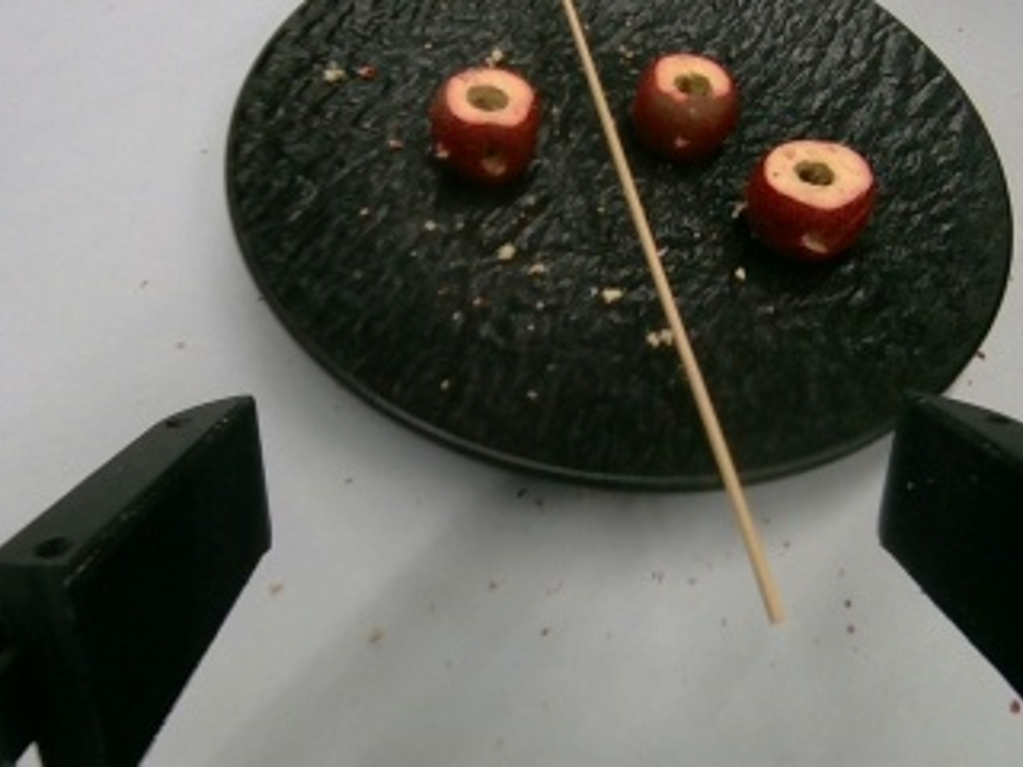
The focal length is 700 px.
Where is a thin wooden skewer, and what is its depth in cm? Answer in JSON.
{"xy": [609, 129], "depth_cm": 20.5}
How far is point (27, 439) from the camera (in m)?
0.17
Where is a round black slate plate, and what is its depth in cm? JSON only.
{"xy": [474, 340], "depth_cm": 16.4}
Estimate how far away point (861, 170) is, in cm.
17.2
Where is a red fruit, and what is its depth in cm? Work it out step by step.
Position in the image: (810, 183)
Endpoints: (810, 142), (810, 260)
Size in pixels = 260 - 142 = 118 px
Physical size ≈ 3.1 cm
Depth = focal length · physical size / size in pixels = 700 · 3.1 / 118 = 18.4 cm
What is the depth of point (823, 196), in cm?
16.8
